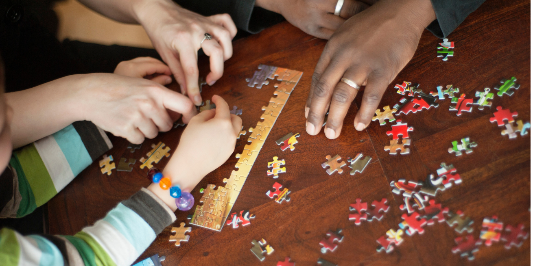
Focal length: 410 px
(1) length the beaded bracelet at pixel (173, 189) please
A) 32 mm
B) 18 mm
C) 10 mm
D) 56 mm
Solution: D)
